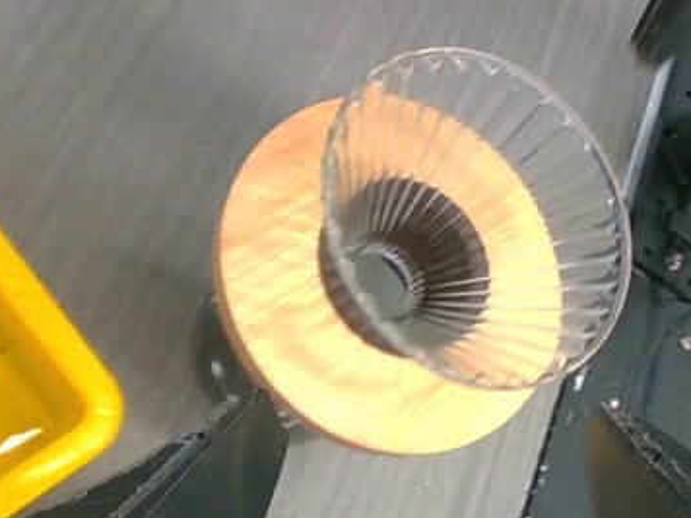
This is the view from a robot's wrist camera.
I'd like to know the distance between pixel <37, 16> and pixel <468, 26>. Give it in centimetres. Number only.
24.1
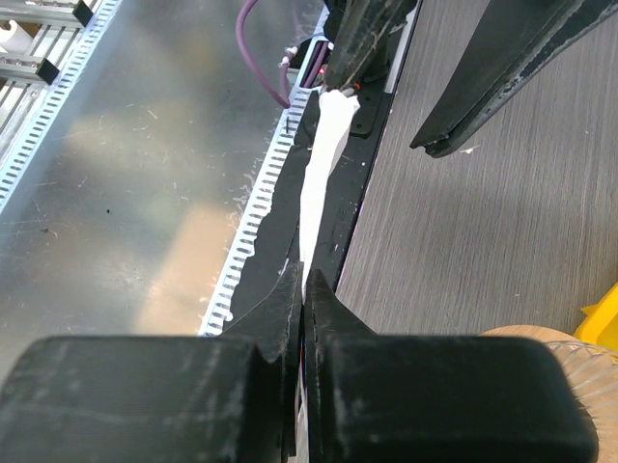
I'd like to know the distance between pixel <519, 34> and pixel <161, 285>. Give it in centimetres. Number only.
41.7
